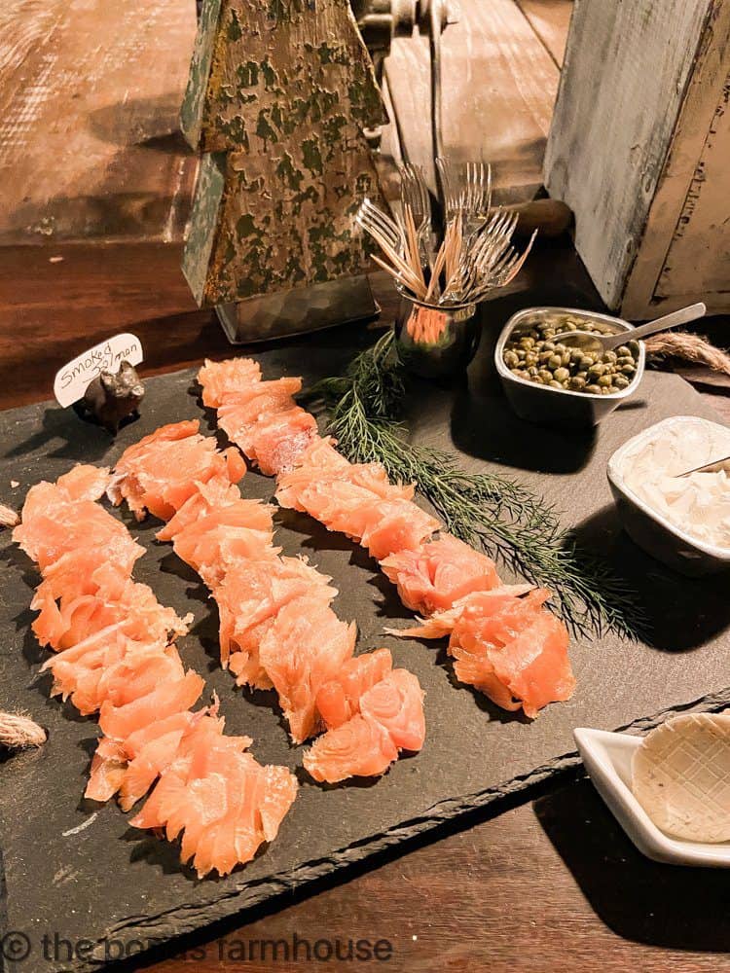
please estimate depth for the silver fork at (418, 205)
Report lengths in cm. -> 71.3 cm
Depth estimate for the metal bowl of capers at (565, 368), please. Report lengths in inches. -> 27.2 in
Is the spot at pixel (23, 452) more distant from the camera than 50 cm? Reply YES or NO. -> YES
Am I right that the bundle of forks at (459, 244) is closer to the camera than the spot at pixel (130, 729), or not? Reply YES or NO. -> NO
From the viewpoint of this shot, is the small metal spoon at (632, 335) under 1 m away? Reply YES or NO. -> YES
